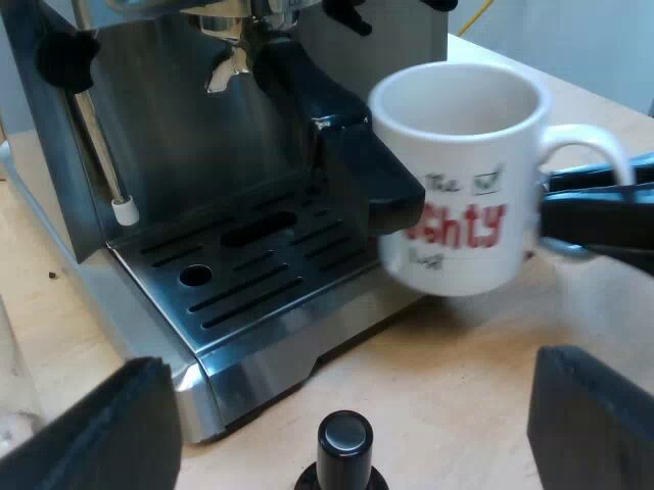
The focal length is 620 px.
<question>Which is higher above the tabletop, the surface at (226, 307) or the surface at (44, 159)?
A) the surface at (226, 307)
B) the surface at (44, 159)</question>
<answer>B)</answer>
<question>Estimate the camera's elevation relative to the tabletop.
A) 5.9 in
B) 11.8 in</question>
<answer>B)</answer>
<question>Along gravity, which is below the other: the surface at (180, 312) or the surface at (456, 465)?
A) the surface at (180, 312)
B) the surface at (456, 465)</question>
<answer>B)</answer>
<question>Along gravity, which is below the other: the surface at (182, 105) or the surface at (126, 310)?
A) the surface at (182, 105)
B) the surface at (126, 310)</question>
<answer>B)</answer>
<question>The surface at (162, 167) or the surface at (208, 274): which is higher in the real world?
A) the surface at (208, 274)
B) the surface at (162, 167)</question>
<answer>B)</answer>
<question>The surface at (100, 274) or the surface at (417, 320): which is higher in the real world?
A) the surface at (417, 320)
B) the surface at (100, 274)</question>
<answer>B)</answer>
